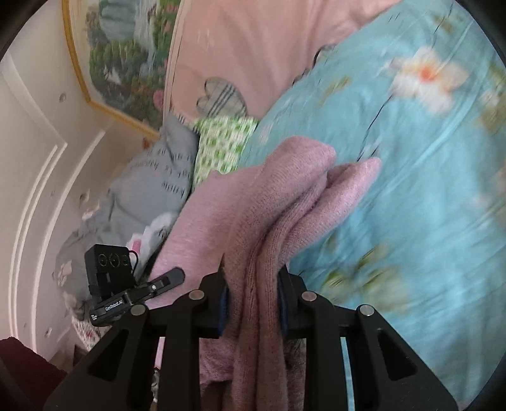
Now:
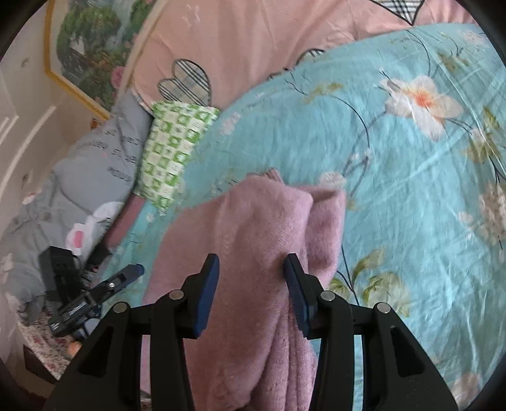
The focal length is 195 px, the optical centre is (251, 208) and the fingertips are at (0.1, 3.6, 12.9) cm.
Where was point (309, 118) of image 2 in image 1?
[325, 117]
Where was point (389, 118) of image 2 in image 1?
[395, 103]
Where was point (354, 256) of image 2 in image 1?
[356, 252]
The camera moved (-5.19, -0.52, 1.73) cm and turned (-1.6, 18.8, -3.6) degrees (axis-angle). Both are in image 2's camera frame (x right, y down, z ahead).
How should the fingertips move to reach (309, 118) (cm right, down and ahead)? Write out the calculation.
In image 1: (325, 117)
Lens distortion: too large to triangulate
Depth ≈ 25.0 cm
Right of the camera ≈ 8.3 cm
Down from the camera ≈ -13.0 cm
Offset = (right, down, depth) - fingertips = (8.3, -13.0, 25.0) - (0.1, 3.6, 12.9) = (8.2, -16.6, 12.1) cm
Would closing now pinch that exact spot? no
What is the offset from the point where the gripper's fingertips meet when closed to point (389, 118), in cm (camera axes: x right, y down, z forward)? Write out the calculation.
In image 1: (395, 103)
Lens distortion: large, but it mostly cancels out here
Without the rotation = (395, 103) rotated by (1.6, -18.8, 3.6) degrees = (319, 120)
Disparity in x = 319 - 389 = -70 px
Pixels from centre = 319 - 251 = 68 px
Depth = (focal length * move right - pixels from centre * move ahead) / disparity = (195 * (-5.19) - 68 * 1.73) / (-70) = (-1012.05 - 117.64) / (-70) = -1129.69 / (-70) = 16.1 cm
Right of the camera ≈ 15.5 cm
Down from the camera ≈ -10.1 cm
Offset = (right, down, depth) - fingertips = (15.5, -10.1, 16.1) - (0.1, 3.6, 12.9) = (15.4, -13.7, 3.2) cm
Would closing now pinch that exact spot? no
